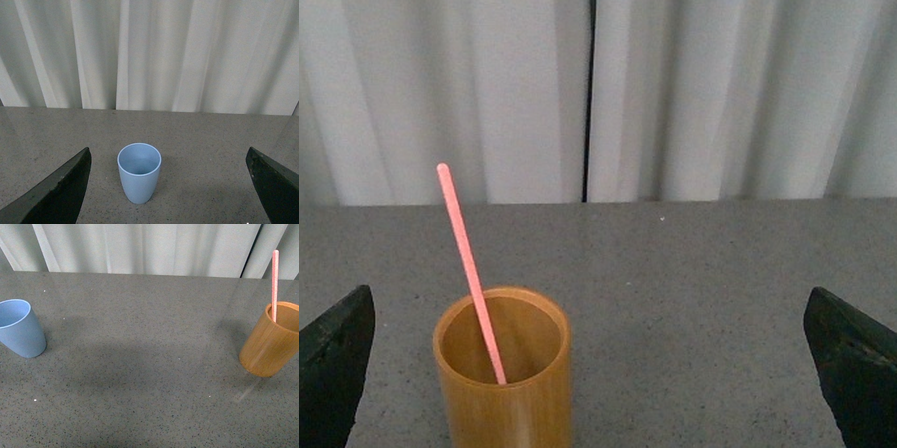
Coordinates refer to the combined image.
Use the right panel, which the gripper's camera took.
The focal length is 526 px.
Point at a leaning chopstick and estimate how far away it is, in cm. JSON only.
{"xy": [469, 269], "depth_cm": 32.5}
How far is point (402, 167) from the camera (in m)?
0.645
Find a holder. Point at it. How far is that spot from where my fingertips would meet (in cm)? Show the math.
Where the fingertips would meet: pixel (579, 301), depth ≈ 10.0 cm
Holder: pixel (504, 404), depth ≈ 27.6 cm
Ahead = object depth − fingertip depth = 27.6 − 10.0 = 17.6 cm
Right of the fingertips ≈ -2.5 cm
Down from the fingertips ≈ 9.4 cm
Straight-line distance = √(ahead² + right² + down²) = √(17.6² + (-2.5)² + 9.4²) = 20.1 cm
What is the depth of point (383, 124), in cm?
61.1
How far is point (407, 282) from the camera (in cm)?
53.7
